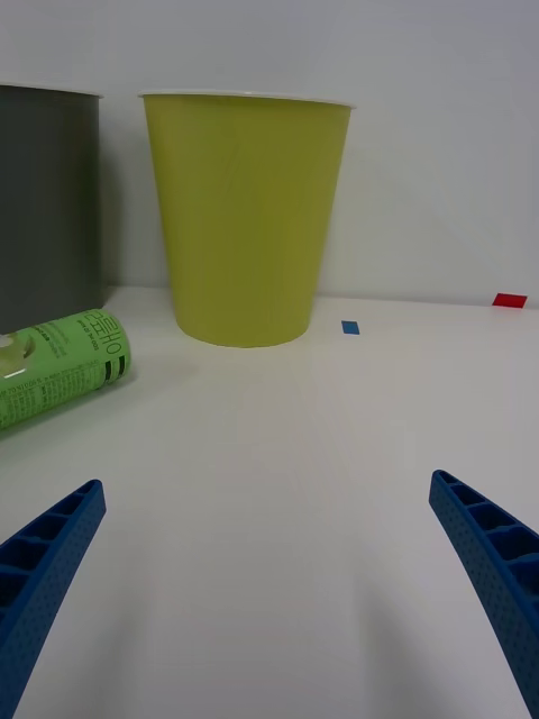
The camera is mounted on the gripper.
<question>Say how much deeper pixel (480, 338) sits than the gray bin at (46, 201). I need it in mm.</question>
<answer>103 millimetres</answer>
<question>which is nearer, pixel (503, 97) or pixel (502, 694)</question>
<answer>pixel (502, 694)</answer>
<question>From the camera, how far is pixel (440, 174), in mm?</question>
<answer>539 millimetres</answer>
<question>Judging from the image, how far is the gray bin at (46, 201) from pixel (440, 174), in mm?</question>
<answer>448 millimetres</answer>
